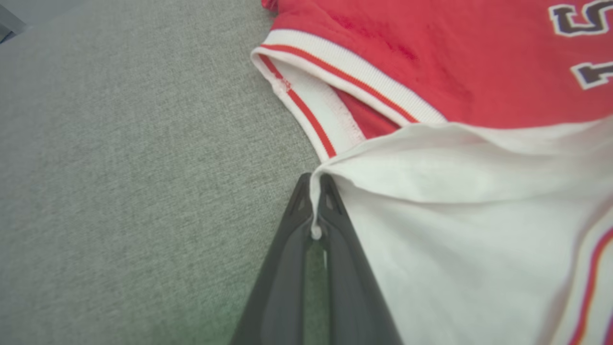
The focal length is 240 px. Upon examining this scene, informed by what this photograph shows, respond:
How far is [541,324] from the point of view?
7.8 centimetres

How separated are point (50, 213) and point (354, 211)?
14.4cm

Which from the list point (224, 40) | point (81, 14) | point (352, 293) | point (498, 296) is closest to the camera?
point (352, 293)

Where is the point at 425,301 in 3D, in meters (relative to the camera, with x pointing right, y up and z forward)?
(0.044, -0.050, 0.084)

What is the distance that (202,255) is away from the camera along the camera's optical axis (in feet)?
0.312

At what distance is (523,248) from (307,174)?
3.43 inches

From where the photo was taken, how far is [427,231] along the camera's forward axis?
0.089 meters

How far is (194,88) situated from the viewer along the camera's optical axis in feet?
0.401

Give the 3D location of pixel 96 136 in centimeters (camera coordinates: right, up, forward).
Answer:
(-10.9, 1.4, 11.8)

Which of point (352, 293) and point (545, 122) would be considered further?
point (545, 122)

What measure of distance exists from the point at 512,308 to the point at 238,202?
0.112 metres

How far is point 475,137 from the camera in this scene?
0.309 ft

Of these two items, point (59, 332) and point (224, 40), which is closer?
point (59, 332)

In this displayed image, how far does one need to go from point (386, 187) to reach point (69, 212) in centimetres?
14.6

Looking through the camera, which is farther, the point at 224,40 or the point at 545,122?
the point at 224,40

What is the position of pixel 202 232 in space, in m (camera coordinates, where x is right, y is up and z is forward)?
(-0.044, -0.029, 0.098)

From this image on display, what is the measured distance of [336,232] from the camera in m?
0.074

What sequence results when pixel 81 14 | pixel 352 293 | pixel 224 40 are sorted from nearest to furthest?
pixel 352 293 → pixel 224 40 → pixel 81 14

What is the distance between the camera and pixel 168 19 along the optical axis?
145 mm

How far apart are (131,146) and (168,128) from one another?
20mm

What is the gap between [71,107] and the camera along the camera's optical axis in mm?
127

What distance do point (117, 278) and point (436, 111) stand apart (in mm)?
155

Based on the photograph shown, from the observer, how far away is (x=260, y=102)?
11.6 cm
